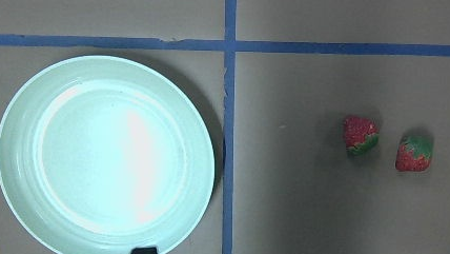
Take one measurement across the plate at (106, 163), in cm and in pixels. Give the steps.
True size: about 19.8 cm
Edges: (1, 187), (207, 132)
Size in the image = sqrt((207 - 1)^2 + (187 - 132)^2) = 213 px
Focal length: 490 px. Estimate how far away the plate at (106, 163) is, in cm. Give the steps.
Depth = focal length * true size / size in the image = 490 * 19.8 / 213 = 45.5 cm
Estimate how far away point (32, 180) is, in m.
0.464
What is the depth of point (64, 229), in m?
0.474
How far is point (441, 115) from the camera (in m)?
0.458
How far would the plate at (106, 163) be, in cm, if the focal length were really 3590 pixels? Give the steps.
Depth = focal length * true size / size in the image = 3590 * 19.8 / 213 = 333.7 cm
